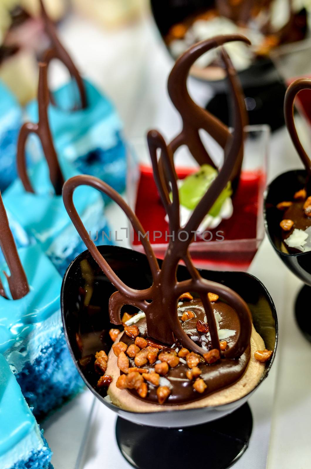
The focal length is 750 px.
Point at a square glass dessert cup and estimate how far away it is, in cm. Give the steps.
Position in the image: (230, 231)
Edges: (128, 202), (261, 205)
Size in pixels = sqrt((261 - 128)^2 + (205 - 202)^2) = 133 px
Physical size: about 5.2 cm
Depth = focal length * physical size / size in pixels = 750 * 5.2 / 133 = 29.3 cm
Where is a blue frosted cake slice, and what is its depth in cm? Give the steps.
Position in the image: (87, 133)
Edges: (54, 92), (124, 188)
Size in pixels = sqrt((124 - 54)^2 + (188 - 92)^2) = 119 px
Physical size: about 5.3 cm
Depth = focal length * physical size / size in pixels = 750 * 5.3 / 119 = 33.4 cm
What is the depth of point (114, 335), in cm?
24.0
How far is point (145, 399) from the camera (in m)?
0.218
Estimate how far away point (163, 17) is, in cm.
39.3
